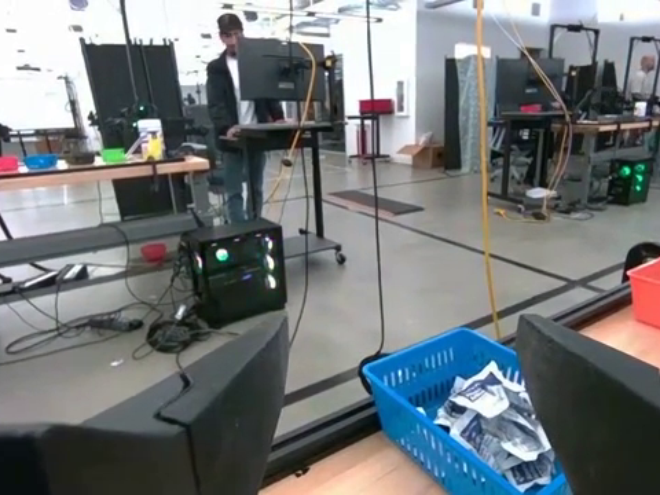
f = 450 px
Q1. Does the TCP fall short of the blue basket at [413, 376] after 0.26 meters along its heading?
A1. no

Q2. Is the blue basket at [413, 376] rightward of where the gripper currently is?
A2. yes

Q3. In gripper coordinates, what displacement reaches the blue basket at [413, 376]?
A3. right 0.031 meters, then down 0.157 meters, then forward 0.201 meters

